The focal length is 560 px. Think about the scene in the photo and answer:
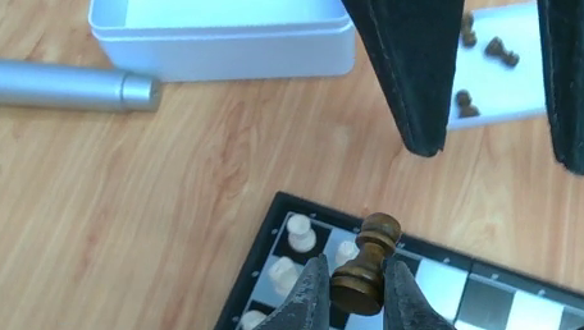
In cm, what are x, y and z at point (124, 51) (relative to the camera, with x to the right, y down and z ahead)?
(-11.9, -8.1, 42.8)

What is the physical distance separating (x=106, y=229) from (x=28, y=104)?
0.120 metres

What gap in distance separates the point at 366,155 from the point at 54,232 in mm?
230

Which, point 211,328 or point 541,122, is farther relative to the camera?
point 541,122

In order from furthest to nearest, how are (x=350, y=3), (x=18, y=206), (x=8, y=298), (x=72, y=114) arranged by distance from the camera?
1. (x=72, y=114)
2. (x=18, y=206)
3. (x=8, y=298)
4. (x=350, y=3)

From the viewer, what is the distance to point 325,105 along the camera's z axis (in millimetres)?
438

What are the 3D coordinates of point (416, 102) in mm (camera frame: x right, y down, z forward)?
(34, -17, 148)

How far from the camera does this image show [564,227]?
0.373 meters

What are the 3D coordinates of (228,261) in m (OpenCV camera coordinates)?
(-0.043, 0.067, 0.388)

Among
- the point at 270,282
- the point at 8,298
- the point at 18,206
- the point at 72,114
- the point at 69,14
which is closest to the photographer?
the point at 270,282

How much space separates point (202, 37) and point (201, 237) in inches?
5.57

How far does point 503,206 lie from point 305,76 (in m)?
0.186

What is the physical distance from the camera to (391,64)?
0.464 ft

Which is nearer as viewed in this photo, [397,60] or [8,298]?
[397,60]

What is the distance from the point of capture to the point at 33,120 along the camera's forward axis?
0.457 meters

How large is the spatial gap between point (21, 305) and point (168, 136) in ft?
0.504

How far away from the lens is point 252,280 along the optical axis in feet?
1.193

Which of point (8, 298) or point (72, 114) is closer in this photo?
point (8, 298)

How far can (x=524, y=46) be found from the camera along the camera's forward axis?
44.4 cm

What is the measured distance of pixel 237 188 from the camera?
1.356 ft

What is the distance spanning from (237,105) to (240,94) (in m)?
0.010

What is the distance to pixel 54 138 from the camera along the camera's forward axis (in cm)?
44.8

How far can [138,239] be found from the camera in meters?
0.402
